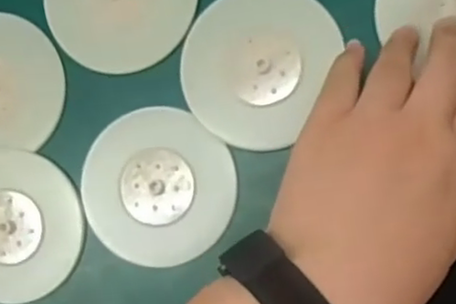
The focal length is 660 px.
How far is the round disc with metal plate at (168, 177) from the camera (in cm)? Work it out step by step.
Endpoints: (158, 106), (158, 268)
Actual size ≈ 8.9 cm
Size in pixels = 268 - 106 = 162 px
Depth = focal length · actual size / size in pixels = 660 · 8.9 / 162 = 36.3 cm
